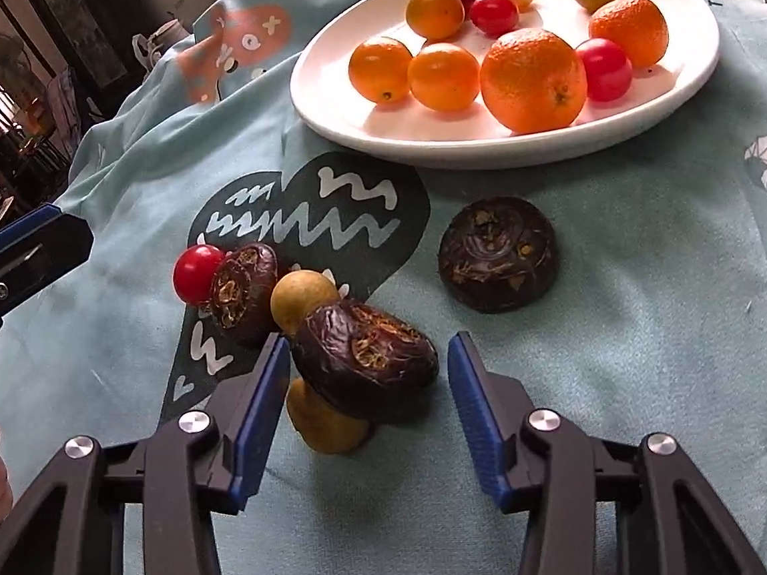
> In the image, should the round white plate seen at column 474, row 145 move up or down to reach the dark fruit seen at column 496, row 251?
down
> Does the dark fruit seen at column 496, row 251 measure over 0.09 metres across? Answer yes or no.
no
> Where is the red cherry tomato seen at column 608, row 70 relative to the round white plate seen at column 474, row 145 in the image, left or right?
right
